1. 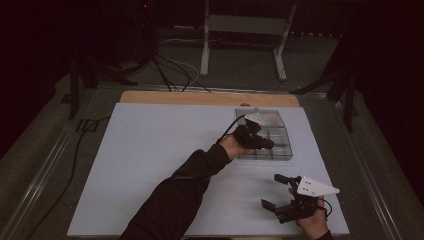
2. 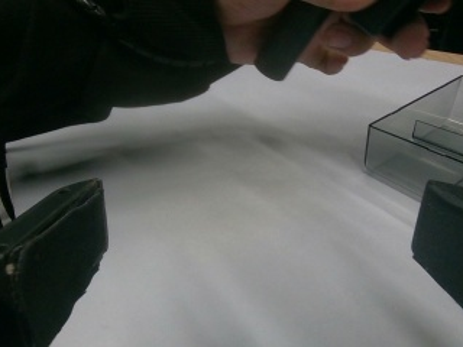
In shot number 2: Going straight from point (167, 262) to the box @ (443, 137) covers 25 cm.
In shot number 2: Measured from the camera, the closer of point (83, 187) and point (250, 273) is point (83, 187).
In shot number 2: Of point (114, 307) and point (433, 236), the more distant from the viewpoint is point (114, 307).
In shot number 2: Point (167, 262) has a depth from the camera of 20 cm.
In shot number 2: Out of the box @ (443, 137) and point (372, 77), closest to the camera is the box @ (443, 137).
